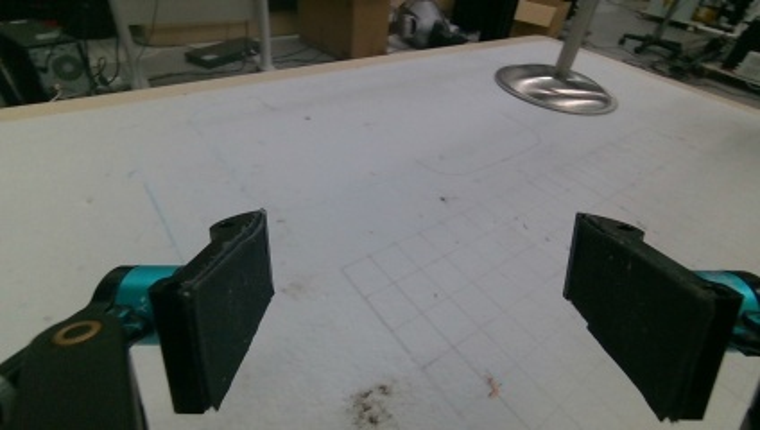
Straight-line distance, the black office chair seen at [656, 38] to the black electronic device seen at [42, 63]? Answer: 400.4 cm
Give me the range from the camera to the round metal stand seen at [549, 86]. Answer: 47.4 cm
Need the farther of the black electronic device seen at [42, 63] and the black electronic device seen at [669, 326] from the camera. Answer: the black electronic device seen at [42, 63]
